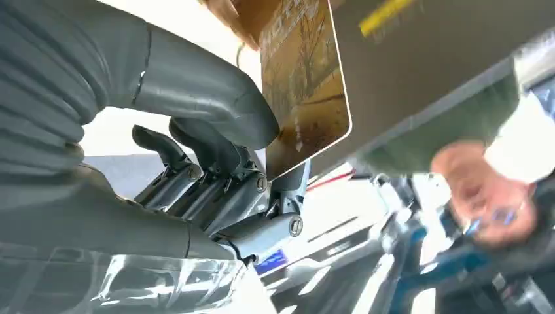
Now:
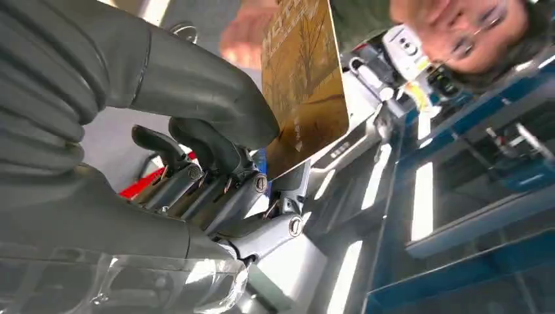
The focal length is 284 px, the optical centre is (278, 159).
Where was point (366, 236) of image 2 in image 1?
out of view
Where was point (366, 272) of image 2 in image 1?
out of view
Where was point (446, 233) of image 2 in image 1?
out of view
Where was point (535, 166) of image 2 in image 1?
out of view
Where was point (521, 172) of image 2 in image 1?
out of view
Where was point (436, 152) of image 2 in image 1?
[440, 280]
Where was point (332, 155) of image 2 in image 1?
[331, 251]
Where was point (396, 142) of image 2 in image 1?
[399, 257]
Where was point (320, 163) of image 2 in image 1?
[316, 256]
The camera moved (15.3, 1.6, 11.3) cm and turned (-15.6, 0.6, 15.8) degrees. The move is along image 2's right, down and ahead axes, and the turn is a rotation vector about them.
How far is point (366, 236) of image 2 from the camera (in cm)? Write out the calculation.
In image 1: out of view, so can't triangulate
Depth ≈ 375.2 cm
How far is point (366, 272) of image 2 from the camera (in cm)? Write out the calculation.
In image 1: out of view, so can't triangulate
Depth ≈ 299.3 cm
